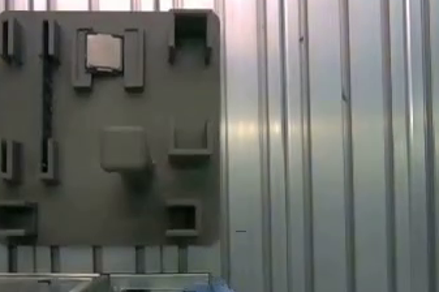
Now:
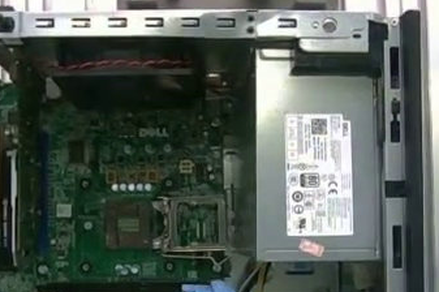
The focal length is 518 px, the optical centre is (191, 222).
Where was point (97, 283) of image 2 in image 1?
out of view
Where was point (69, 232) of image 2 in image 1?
out of view
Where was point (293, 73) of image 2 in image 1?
out of view
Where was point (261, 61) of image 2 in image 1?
out of view
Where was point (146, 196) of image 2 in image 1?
out of view
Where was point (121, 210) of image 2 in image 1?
out of view
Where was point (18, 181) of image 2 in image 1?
out of view
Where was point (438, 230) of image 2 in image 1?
out of view
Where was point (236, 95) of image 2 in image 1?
out of view
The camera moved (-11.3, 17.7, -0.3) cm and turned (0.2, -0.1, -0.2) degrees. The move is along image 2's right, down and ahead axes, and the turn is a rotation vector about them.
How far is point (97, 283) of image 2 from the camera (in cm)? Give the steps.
Same point in image 1: out of view, so can't triangulate
Estimated depth ≈ 46.5 cm
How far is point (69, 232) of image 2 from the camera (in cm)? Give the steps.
Same point in image 1: out of view, so can't triangulate
Estimated depth ≈ 47.1 cm
